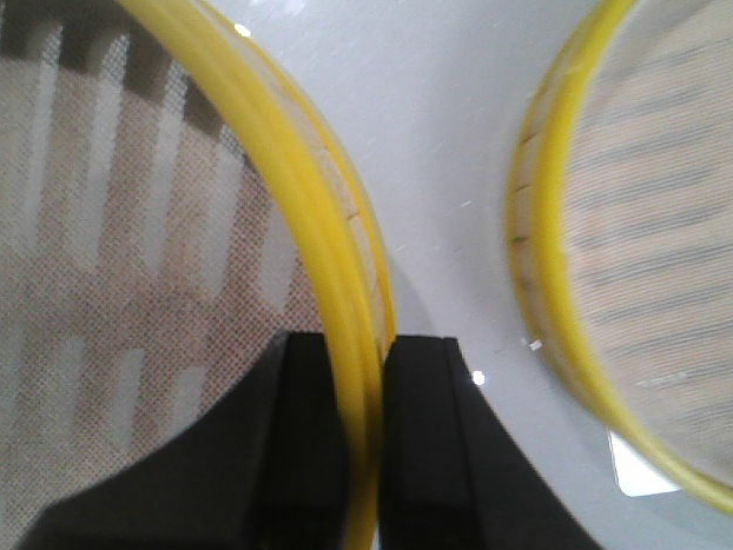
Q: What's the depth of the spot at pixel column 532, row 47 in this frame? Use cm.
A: 23.2 cm.
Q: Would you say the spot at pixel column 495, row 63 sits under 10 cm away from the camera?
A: No.
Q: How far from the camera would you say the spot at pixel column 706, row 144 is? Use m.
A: 0.201 m.
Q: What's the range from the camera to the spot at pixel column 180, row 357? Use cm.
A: 15.1 cm.
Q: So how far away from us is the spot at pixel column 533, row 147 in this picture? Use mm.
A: 197 mm.
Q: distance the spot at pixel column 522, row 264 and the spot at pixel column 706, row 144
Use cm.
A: 7.5 cm.
